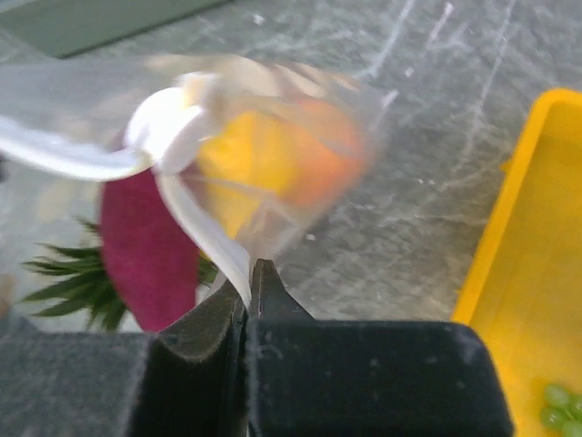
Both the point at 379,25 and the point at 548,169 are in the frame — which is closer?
the point at 548,169

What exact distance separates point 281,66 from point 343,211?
17.7 cm

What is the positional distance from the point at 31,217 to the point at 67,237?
0.189 ft

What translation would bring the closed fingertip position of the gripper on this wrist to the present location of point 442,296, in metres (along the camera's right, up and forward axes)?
(0.155, -0.055, 0.229)

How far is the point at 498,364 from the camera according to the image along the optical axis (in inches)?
14.19

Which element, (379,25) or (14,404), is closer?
(14,404)

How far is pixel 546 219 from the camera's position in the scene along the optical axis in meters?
0.375

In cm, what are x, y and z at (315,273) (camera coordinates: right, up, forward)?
(2.4, -5.5, 39.7)

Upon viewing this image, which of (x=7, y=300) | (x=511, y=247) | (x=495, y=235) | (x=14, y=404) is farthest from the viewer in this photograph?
(x=7, y=300)

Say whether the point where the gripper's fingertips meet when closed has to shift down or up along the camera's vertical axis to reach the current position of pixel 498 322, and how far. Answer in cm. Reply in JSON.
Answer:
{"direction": "down", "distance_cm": 7.7}

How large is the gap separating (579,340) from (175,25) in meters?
0.530

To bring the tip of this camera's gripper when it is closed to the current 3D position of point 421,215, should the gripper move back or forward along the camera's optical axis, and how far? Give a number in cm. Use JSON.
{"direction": "forward", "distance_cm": 24.4}

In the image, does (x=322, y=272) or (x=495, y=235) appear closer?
(x=495, y=235)

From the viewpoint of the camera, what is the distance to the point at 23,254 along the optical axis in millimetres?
446

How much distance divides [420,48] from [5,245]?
1.711 feet

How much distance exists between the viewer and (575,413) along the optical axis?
1.088 ft

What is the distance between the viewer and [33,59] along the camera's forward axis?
0.487 metres

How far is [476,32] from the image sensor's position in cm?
41.4

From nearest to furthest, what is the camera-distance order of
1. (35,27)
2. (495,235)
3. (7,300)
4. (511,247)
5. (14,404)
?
(14,404) → (495,235) → (511,247) → (35,27) → (7,300)

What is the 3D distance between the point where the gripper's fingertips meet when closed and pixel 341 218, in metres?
0.262

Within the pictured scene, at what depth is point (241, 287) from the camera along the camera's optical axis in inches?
4.25

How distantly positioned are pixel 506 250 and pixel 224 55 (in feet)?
1.182

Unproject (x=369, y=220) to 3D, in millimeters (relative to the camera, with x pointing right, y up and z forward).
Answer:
(78, -2, 399)

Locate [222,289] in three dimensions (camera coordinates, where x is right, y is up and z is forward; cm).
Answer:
(-1.9, -1.9, 10.6)

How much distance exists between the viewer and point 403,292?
38.4 cm

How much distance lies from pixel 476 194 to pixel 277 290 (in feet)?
1.116

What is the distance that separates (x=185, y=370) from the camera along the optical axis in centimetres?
4.4
